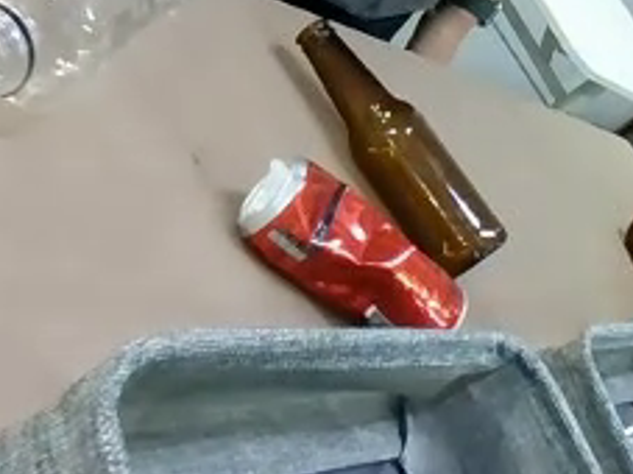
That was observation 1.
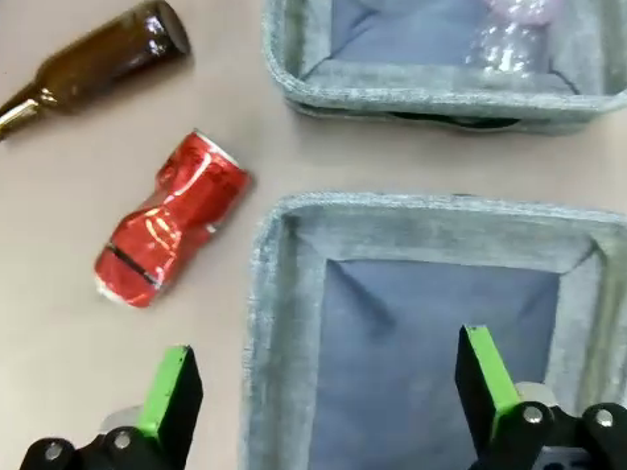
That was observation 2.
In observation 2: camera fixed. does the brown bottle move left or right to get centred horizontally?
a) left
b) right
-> b
